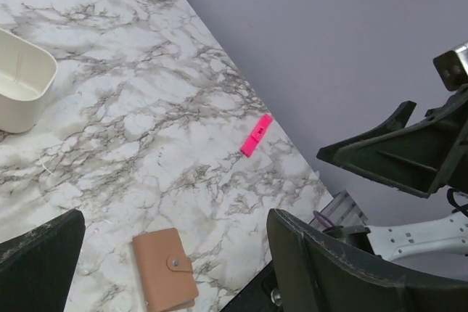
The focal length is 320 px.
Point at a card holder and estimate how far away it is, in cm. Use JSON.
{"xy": [165, 263], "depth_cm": 43.9}
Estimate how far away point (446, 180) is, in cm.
27.6
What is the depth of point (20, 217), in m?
0.390
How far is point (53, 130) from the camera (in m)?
0.470
